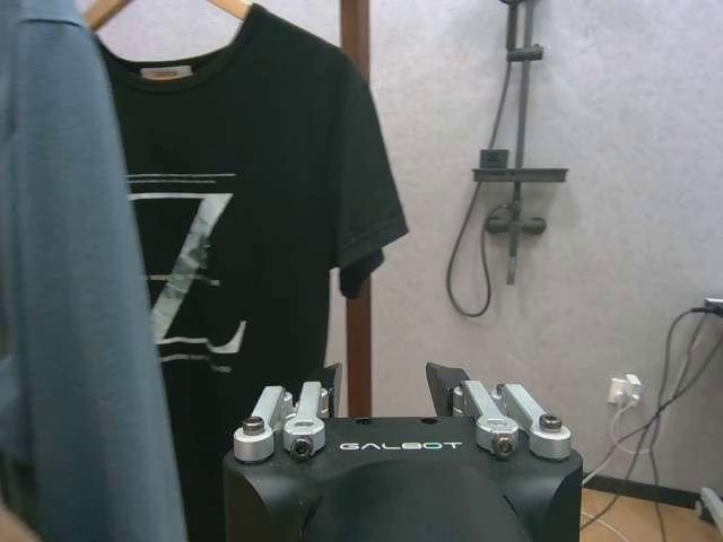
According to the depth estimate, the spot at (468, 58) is 4.4 feet from the camera.
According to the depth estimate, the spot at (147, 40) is 5.5 feet from the camera.
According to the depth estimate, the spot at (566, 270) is 4.5 feet from the camera.
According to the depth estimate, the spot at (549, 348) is 4.7 feet from the camera.
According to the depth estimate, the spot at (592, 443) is 4.8 feet from the camera.
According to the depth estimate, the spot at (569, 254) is 4.5 feet from the camera.
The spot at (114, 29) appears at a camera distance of 5.6 feet.
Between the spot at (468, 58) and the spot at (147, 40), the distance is 4.3 feet.
